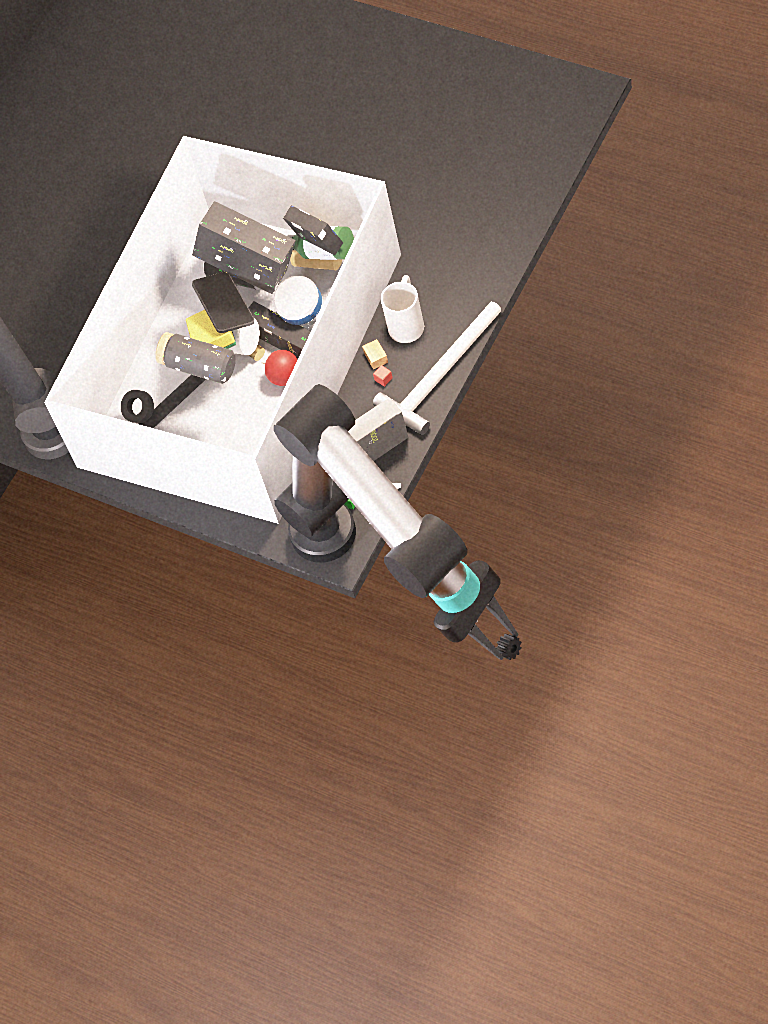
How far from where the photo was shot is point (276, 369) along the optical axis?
4052 mm

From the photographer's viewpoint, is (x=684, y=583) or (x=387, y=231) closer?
(x=387, y=231)

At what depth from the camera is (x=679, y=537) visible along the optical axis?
4841 millimetres

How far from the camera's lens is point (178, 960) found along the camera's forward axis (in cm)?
452.7

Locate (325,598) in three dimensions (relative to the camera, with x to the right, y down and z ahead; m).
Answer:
(-0.126, 0.187, 4.888)

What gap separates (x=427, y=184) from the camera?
4.287m

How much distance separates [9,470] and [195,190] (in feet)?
3.731

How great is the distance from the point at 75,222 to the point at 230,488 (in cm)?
76.0

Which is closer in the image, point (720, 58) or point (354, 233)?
point (354, 233)

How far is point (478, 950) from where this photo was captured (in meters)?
4.450

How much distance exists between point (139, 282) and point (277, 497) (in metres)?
0.557

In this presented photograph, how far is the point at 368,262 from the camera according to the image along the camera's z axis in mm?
4054

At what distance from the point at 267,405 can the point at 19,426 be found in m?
0.444

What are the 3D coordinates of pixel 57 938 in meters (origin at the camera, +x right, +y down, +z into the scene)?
(-0.662, 0.865, 4.586)

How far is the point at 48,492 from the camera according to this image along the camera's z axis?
512.2cm

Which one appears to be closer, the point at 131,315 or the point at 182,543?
the point at 131,315

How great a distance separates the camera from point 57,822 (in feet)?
15.465

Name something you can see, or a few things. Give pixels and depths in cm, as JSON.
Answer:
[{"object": "mug", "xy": [402, 311], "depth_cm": 403.0}, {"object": "can", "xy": [297, 300], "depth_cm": 407.9}]
